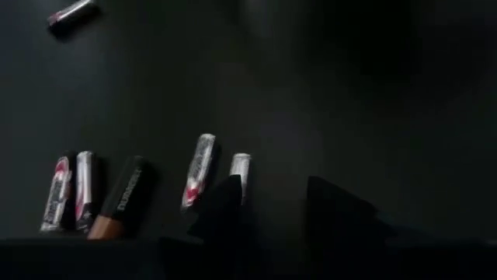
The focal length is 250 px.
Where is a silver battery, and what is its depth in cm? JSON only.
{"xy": [85, 213], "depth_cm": 12.4}
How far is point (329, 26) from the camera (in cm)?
16.8
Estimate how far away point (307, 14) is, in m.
0.17
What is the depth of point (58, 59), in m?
0.19
